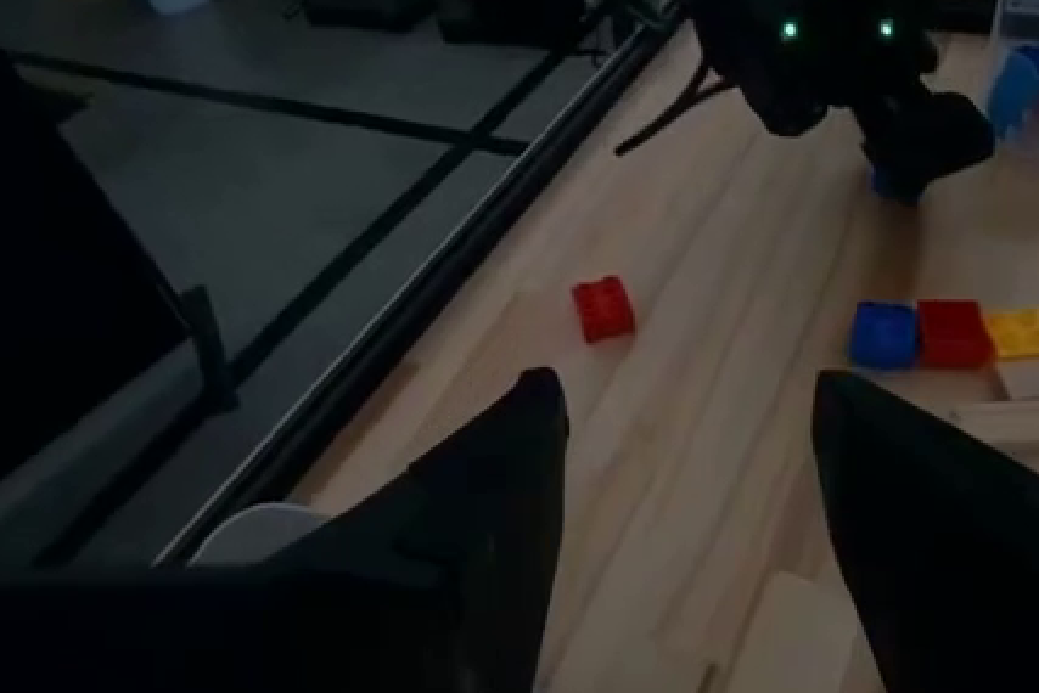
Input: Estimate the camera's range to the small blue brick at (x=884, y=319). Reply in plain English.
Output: Relative to the camera, the small blue brick at (x=884, y=319) sits at a depth of 433 mm.
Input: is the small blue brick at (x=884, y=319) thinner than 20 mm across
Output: no
